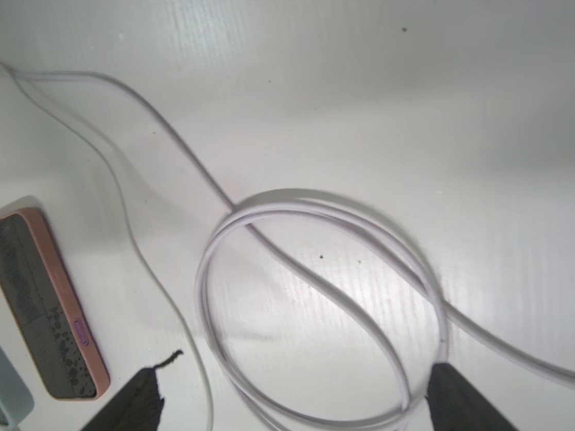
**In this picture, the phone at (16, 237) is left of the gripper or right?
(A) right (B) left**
B

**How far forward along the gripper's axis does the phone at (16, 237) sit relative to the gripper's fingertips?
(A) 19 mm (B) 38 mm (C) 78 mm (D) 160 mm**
D

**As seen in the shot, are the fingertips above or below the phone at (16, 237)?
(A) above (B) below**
B

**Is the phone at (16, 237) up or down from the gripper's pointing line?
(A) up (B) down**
B

